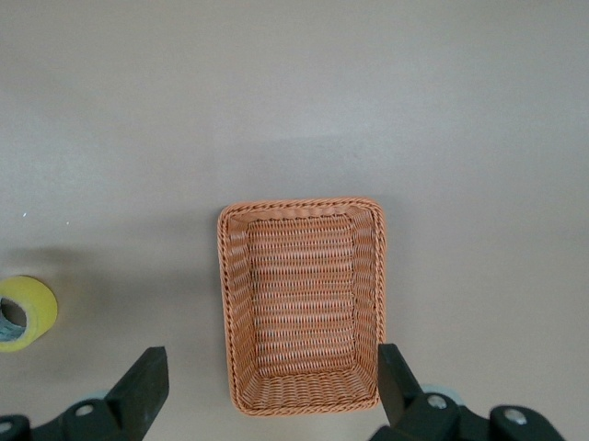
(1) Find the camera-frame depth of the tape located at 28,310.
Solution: I'd estimate 52.2 cm.
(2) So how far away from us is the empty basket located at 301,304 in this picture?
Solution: It's roughly 58.4 cm from the lens.
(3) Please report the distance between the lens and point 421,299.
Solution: I'd estimate 60.2 cm.
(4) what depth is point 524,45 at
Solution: Roughly 54.3 cm from the viewpoint.
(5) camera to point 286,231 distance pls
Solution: About 57.0 cm from the camera.
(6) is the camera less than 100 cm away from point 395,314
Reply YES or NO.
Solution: YES
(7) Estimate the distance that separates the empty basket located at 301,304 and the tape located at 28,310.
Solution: About 41.0 cm apart.
